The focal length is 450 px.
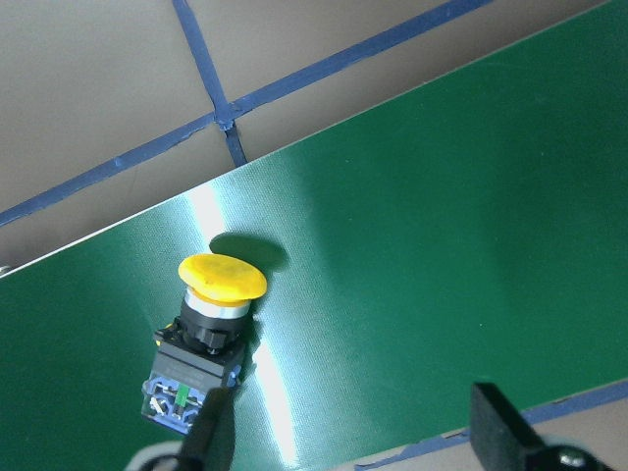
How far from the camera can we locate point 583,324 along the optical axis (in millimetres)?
192

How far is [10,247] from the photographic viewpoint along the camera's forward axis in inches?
12.39

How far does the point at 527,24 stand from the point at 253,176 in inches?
6.80

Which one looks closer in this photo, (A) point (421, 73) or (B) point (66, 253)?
(B) point (66, 253)

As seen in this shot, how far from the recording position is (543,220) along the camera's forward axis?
192 mm

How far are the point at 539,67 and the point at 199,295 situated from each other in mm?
174

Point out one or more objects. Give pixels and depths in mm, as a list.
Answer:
- green conveyor belt (412, 226): 202 mm
- yellow-capped button (221, 280): 202 mm

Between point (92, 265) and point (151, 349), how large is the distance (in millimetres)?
52

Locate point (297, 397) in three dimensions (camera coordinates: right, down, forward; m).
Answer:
(-0.011, 0.080, 0.218)

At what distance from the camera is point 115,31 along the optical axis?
28.5 cm

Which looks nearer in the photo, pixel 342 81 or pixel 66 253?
pixel 66 253

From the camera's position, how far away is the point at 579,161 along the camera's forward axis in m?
0.187

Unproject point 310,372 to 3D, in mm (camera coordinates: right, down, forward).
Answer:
(-5, 67, 216)

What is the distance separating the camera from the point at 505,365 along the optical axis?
19.9 cm

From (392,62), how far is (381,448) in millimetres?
205

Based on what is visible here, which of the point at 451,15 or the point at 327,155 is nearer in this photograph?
the point at 327,155

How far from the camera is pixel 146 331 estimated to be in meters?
0.228

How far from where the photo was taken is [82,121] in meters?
0.295
